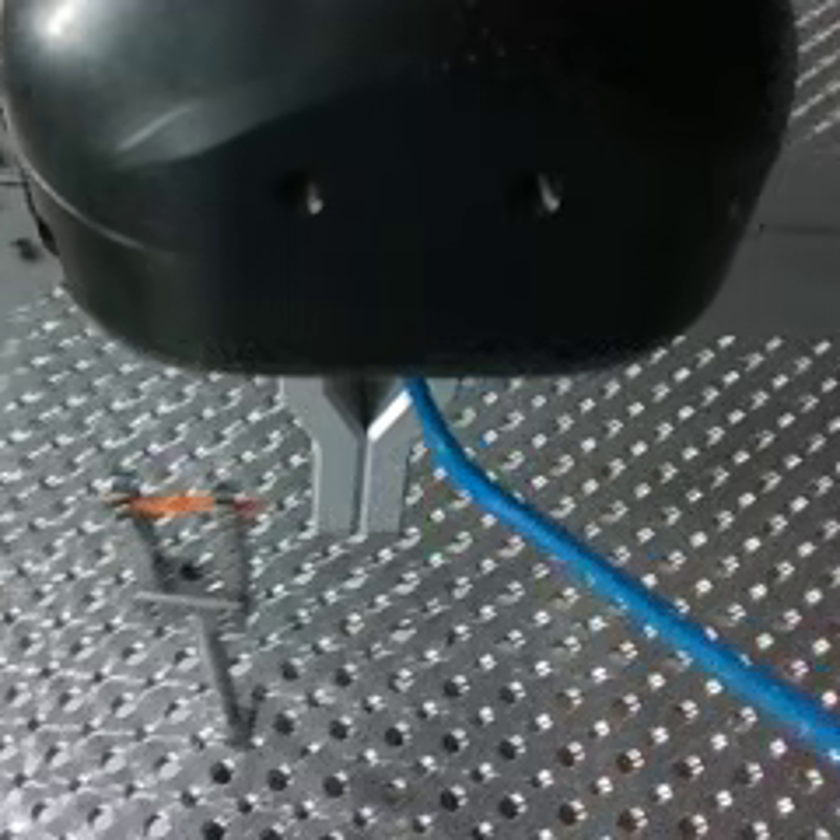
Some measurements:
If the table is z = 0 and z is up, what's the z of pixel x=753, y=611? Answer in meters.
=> 0.000
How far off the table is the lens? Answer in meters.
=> 0.377
